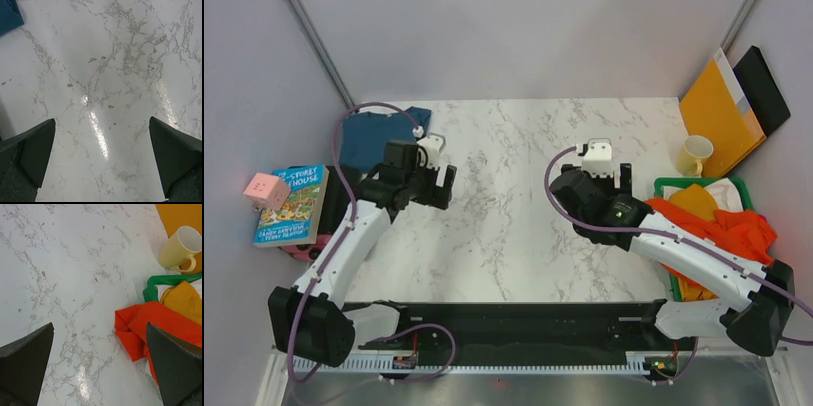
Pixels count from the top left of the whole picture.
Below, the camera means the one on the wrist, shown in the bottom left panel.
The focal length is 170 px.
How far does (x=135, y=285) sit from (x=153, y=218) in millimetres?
271

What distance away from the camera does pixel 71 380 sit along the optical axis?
336 millimetres

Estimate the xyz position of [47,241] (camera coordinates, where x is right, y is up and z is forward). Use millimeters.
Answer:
(-137, 160, 417)

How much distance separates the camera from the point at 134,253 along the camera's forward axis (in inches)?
18.96

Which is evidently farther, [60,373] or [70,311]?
[70,311]

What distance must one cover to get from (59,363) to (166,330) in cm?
23.0

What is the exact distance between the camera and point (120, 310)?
1.331ft

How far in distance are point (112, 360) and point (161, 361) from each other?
27.3cm

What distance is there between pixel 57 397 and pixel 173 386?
292mm

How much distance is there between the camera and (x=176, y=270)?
465 millimetres

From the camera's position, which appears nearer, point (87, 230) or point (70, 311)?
point (70, 311)

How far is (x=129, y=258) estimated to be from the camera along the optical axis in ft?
1.548

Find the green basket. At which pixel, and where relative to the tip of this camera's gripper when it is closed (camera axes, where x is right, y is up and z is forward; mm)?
(169,280), offset (176, 83, 269)

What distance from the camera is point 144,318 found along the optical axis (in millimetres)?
358

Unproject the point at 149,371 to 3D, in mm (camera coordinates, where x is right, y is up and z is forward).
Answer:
(101, -139, 339)

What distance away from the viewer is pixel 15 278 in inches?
14.49

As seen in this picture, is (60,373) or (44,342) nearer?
(44,342)

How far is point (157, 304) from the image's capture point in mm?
364
